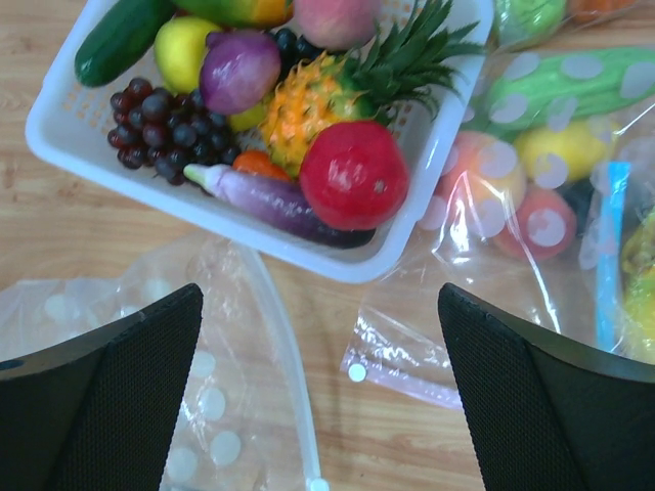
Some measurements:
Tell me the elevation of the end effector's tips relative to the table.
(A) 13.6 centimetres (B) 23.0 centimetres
(B) 23.0 centimetres
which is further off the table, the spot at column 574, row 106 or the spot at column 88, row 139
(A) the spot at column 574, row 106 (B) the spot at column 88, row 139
(A) the spot at column 574, row 106
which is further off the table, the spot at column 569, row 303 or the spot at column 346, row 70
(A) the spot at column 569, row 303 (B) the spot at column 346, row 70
(B) the spot at column 346, row 70
